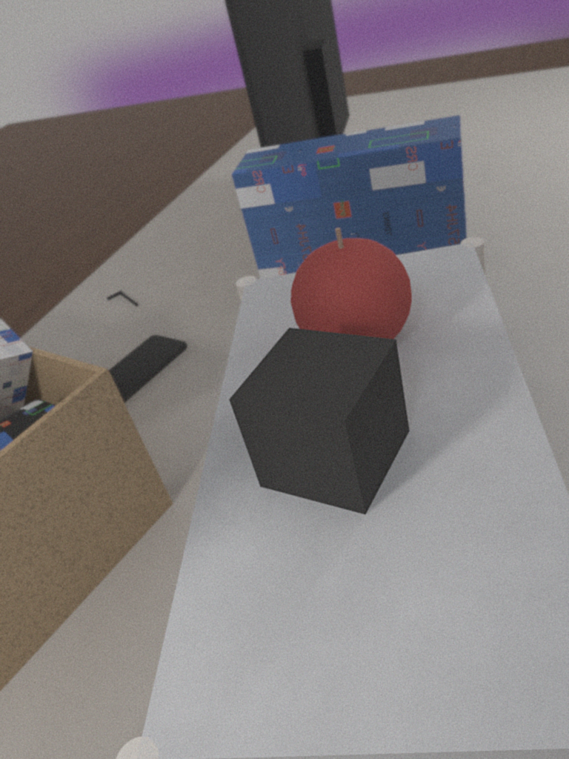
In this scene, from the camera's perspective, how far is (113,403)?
54.8cm

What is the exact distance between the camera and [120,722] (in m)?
0.468

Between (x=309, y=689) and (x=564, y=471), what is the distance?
42.3 centimetres

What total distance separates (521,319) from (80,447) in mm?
513

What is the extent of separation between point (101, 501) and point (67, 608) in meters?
0.095

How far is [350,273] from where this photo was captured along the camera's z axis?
12.15 inches

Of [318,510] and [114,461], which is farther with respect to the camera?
[114,461]

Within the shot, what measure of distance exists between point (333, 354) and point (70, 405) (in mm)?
316

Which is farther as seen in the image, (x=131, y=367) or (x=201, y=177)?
(x=201, y=177)

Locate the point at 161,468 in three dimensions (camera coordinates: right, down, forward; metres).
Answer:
(-0.132, 0.095, 0.681)

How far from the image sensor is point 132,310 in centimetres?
98.8

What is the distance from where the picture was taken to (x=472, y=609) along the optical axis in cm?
21.6

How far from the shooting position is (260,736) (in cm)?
19.9

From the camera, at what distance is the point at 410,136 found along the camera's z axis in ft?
1.640

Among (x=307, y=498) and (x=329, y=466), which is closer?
(x=329, y=466)

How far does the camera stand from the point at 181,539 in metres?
0.595

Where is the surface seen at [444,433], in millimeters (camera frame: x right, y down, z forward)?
(71, 24, 285)

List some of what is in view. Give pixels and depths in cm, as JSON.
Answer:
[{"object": "phone", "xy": [144, 364], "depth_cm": 84.0}]
